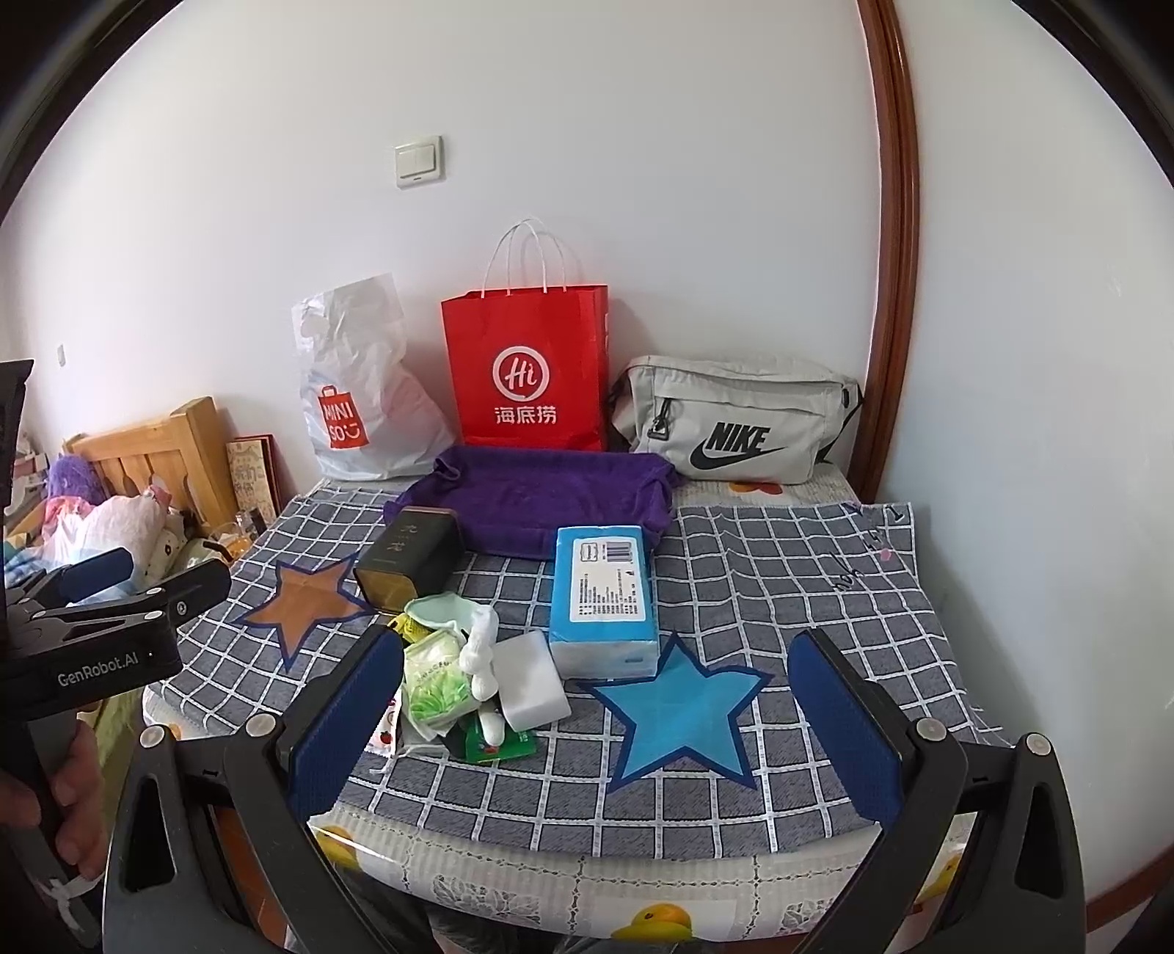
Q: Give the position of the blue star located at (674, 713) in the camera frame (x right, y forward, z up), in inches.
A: (2.6, 13.4, -7.0)
